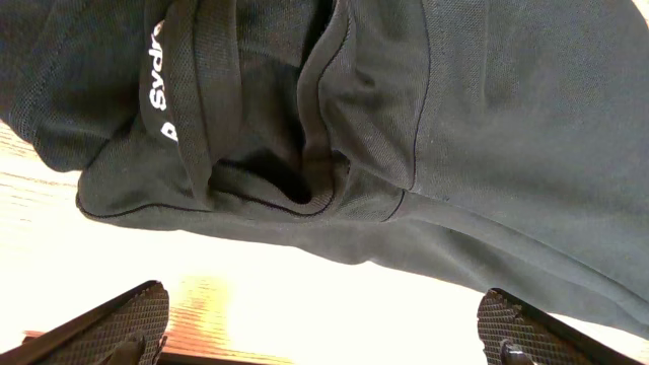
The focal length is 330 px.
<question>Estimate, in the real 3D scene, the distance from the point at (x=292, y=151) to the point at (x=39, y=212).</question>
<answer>17.3 cm</answer>
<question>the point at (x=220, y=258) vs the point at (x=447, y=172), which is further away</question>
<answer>The point at (x=220, y=258)</answer>
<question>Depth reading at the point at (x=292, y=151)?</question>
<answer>19.5 cm</answer>
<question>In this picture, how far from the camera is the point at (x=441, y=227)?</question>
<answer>24.6 cm</answer>
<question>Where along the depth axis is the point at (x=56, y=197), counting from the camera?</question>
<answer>20.7 cm</answer>
